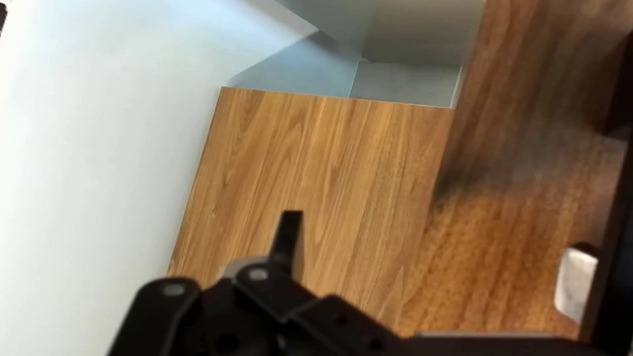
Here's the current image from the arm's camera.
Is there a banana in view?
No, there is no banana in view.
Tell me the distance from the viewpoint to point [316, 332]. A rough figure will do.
3 inches
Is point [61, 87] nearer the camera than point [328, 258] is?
No
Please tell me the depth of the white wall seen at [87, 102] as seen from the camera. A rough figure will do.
30 inches
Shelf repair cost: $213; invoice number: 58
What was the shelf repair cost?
The shelf repair cost was $213.
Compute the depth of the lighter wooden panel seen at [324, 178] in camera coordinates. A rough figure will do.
25 inches
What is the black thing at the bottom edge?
Part of the gripper
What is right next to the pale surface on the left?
A wood-grain panel is next to the pale surface on the left.
